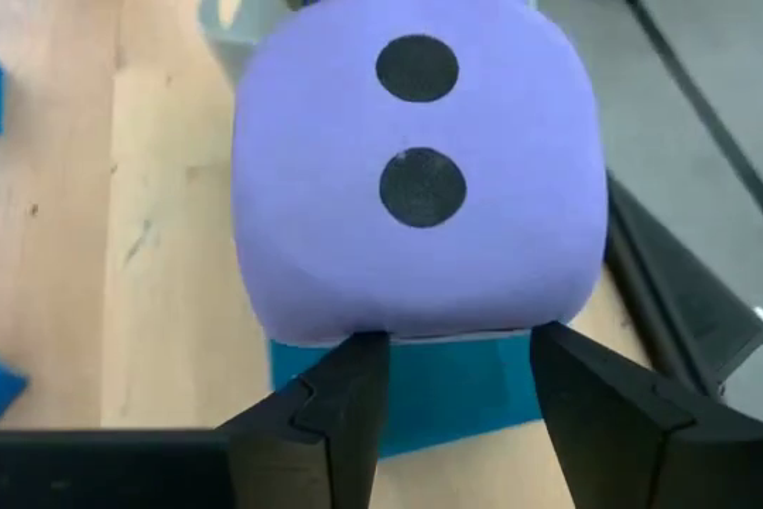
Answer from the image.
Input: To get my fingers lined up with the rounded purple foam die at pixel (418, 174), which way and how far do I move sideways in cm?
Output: Left: 0.9 centimeters
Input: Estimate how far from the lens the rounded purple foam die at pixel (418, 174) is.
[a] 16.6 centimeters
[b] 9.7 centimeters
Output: b
